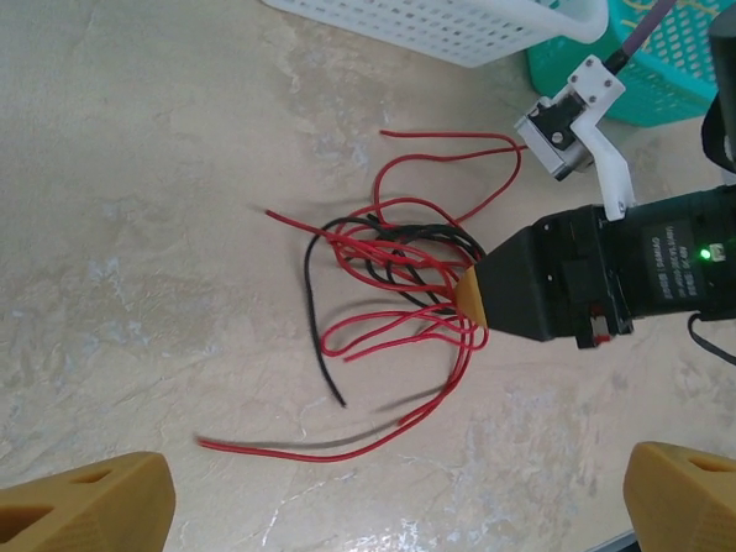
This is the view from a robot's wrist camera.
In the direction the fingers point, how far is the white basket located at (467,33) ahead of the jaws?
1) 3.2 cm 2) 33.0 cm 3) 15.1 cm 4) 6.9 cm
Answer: 2)
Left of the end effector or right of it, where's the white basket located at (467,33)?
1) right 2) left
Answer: 1)
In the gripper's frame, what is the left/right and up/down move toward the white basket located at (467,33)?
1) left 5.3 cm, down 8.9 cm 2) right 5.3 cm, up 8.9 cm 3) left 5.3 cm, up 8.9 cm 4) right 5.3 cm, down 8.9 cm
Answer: 2)
